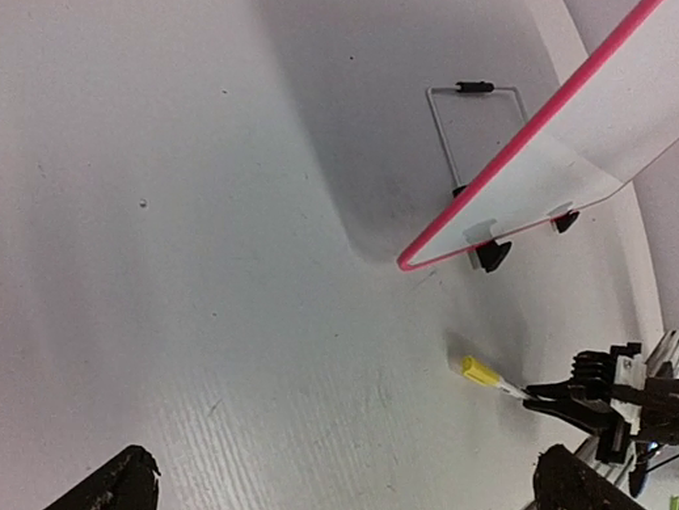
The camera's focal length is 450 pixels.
Question: Determine whether the spot at pixel (x=425, y=20) is located at a distance greater than 600 mm from the camera.
Answer: no

Question: What's the z-distance of the spot at pixel (x=648, y=293) from the camera? I need it in millimeters. Roughly is fine. Just the number.
Answer: 619

Question: Distance from camera to the spot at pixel (x=438, y=281) minus distance to the spot at pixel (x=109, y=147): what is it? I need it in millimeters. Roughly is fine. Just the number.
Answer: 118

Question: Work out how far the spot at pixel (x=247, y=258) is from the camera's viewpoint. I need it in millimeters. Roughly is fine. Just the number.
Answer: 261

Question: is the spot at pixel (x=118, y=437) further away than 400 mm from cam
Answer: no

